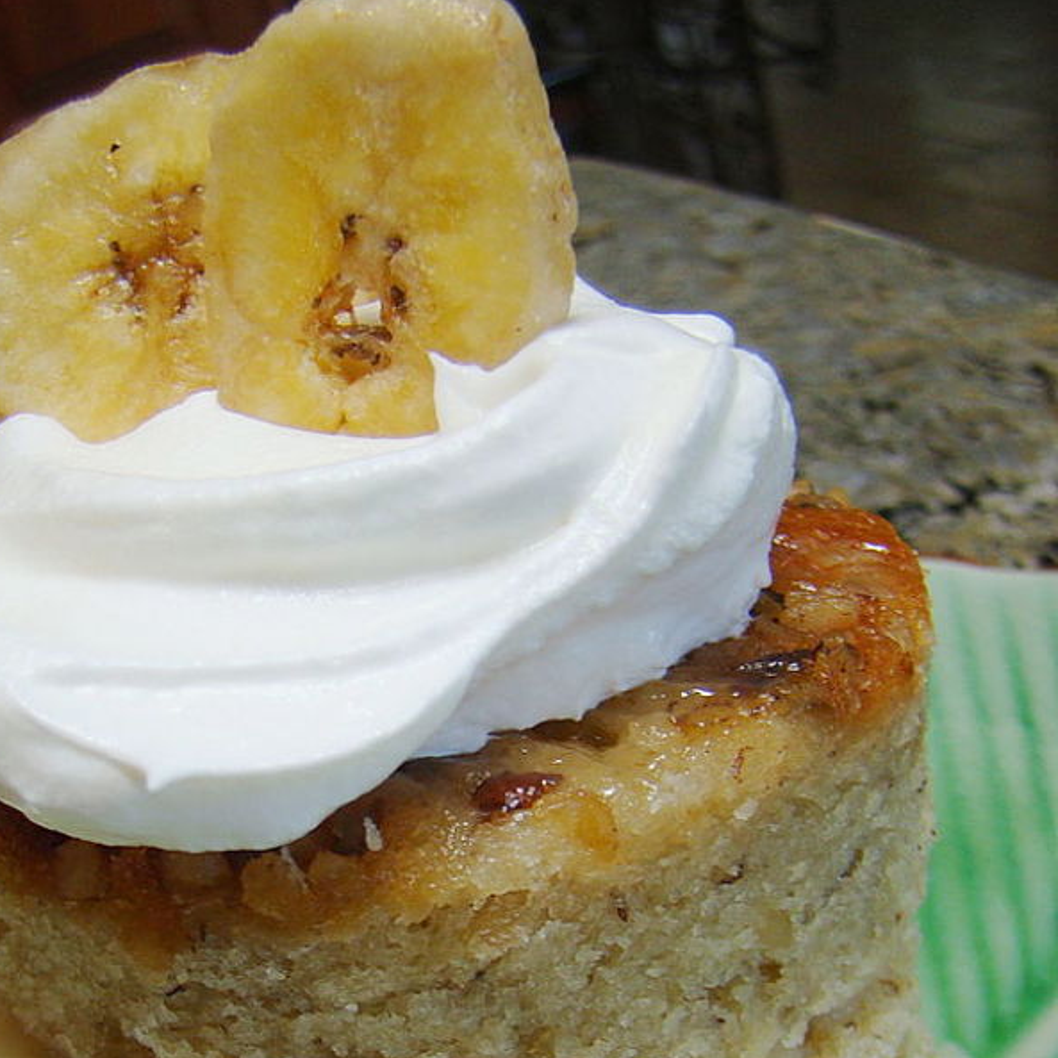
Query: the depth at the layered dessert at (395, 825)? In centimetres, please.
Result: 17.0
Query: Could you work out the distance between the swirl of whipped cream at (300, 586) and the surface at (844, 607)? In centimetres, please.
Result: 4.5
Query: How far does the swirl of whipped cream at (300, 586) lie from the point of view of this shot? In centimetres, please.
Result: 16.8
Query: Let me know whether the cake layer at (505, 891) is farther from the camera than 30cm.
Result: no
